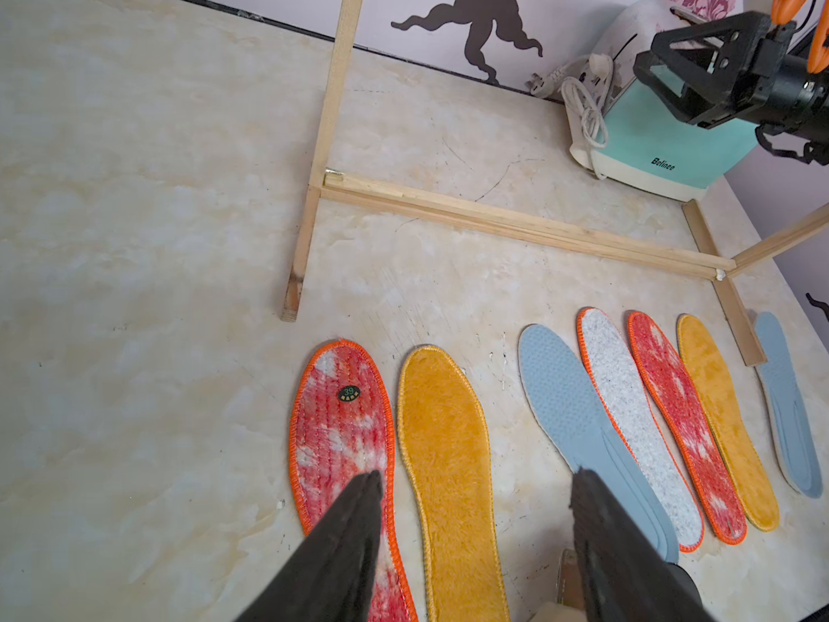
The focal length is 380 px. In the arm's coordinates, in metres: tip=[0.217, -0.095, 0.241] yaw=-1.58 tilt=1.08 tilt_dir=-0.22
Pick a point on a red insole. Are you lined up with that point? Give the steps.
Red insole: pixel (663, 372)
Where the gripper would land, going straight down: (358, 524)
Error right in the picture ≈ 0.338 m
Error up in the picture ≈ 0.149 m
Picture right, in the arm's axes = (cos(yaw), sin(yaw)) = (cos(-1.58), sin(-1.58)) = (-0.009, -1.000)
Picture up, in the arm's axes = (-sin(yaw), cos(yaw)) = (1.000, -0.009)
Move = error right × picture right + error up × picture up = 0.338 × (-0.009, -1.000) + 0.149 × (1.000, -0.009) = (0.146, -0.339) m
Target = tip + move = (0.217, -0.095) + (0.146, -0.339) = (0.363, -0.434) m
Length of the move = √(0.146² + (-0.339)²) = 0.369 m
Lined up (within 0.02 m)? 0.369 ≥ 0.02, so no
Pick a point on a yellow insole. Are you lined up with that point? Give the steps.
Yellow insole: pixel (441, 417)
Where the gripper would land, going straight down: (358, 524)
Error right in the picture ≈ 0.059 m
Error up in the picture ≈ 0.077 m
Picture right, in the arm's axes = (cos(yaw), sin(yaw)) = (cos(-1.58), sin(-1.58)) = (-0.009, -1.000)
Picture up, in the arm's axes = (-sin(yaw), cos(yaw)) = (1.000, -0.009)
Move = error right × picture right + error up × picture up = 0.059 × (-0.009, -1.000) + 0.077 × (1.000, -0.009) = (0.076, -0.060) m
Target = tip + move = (0.217, -0.095) + (0.076, -0.060) = (0.293, -0.155) m
Length of the move = √(0.076² + (-0.060)²) = 0.097 m
Lined up (within 0.02 m)? 0.097 ≥ 0.02, so no
